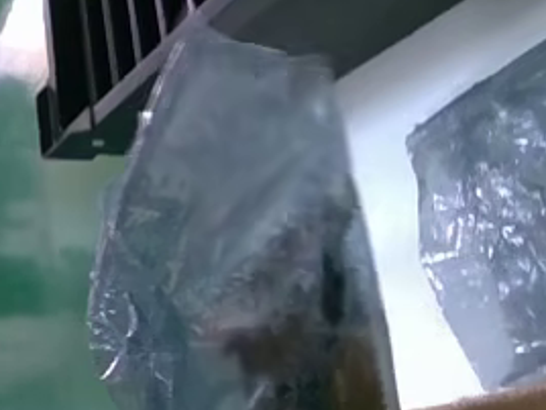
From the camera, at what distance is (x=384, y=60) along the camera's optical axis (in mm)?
564

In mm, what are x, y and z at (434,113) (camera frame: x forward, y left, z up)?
(499, -94, 55)

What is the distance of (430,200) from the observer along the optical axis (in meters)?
0.49

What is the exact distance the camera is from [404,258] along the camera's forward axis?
21.40 inches

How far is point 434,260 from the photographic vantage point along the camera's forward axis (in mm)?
478

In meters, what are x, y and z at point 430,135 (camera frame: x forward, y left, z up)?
(0.497, -0.091, 0.042)

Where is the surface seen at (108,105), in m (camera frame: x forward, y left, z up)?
(0.564, 0.117, 0.072)

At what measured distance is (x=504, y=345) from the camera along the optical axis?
0.45 m

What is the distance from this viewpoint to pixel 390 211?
55.5cm

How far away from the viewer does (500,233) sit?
0.46m

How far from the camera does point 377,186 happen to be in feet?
1.85

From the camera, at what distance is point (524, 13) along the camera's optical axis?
47.8 cm
